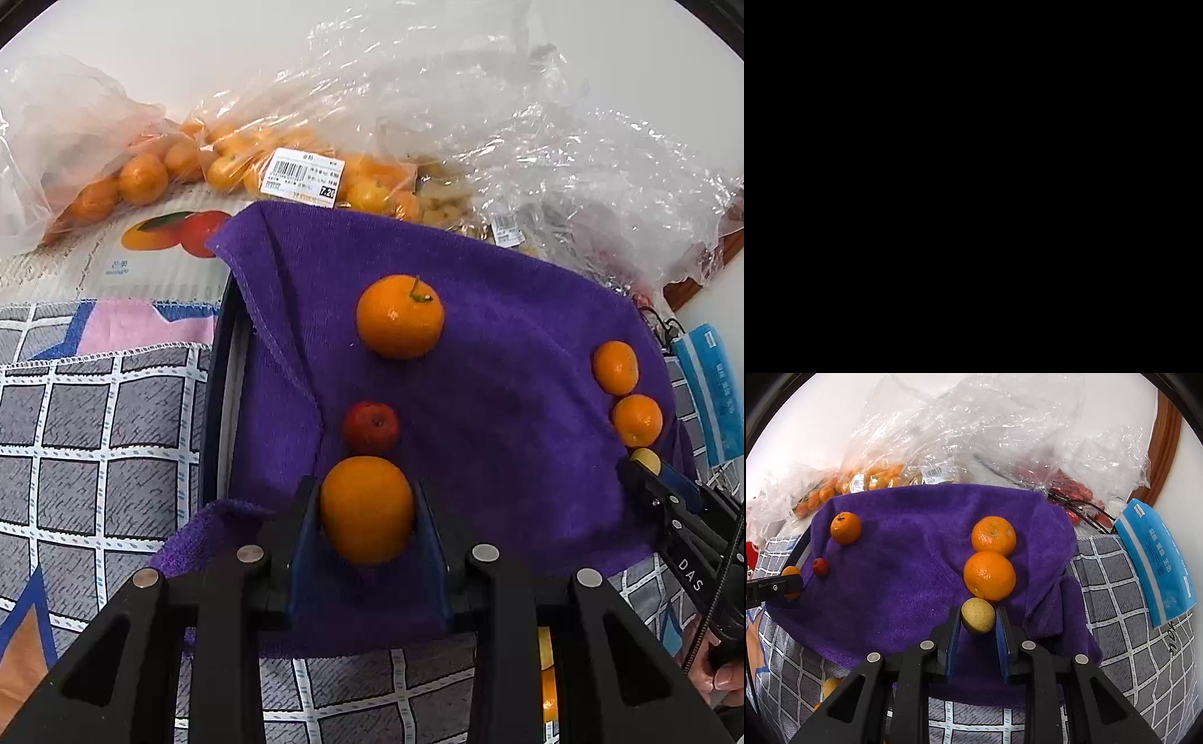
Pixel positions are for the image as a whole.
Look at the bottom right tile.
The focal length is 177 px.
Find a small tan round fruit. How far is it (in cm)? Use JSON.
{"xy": [977, 615], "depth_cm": 10.5}
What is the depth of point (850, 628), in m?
0.121
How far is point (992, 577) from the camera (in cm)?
12.1
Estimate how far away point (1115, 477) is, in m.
0.220
